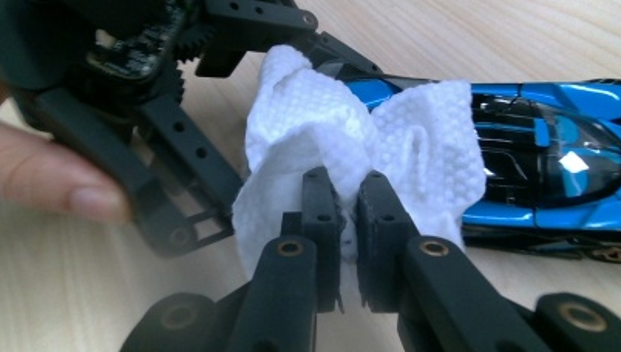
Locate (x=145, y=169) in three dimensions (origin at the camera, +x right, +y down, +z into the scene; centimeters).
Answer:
(-4.5, -0.2, 9.2)

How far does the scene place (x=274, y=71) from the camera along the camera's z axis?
99mm

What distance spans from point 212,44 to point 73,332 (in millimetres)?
136

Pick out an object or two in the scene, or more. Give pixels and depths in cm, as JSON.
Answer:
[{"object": "white wipe", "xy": [332, 135], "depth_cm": 8.8}, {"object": "blue toy car", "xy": [555, 167], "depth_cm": 11.1}]

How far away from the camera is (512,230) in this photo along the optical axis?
112 millimetres

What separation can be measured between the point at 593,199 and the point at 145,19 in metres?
0.152

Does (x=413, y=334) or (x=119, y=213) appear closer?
(x=413, y=334)

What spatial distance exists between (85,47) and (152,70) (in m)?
0.017

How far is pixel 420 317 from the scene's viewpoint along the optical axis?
64 millimetres

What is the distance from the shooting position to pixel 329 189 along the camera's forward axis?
8.2cm

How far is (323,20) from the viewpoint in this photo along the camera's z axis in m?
0.207

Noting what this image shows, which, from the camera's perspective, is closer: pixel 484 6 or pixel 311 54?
pixel 311 54

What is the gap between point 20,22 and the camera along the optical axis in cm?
8.5

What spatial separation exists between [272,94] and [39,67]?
59 mm

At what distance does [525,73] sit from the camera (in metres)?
0.164

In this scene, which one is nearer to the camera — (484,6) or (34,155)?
(34,155)

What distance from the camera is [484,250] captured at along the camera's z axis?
130 mm

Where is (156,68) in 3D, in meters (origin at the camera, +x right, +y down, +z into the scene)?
(-0.045, -0.032, 0.098)
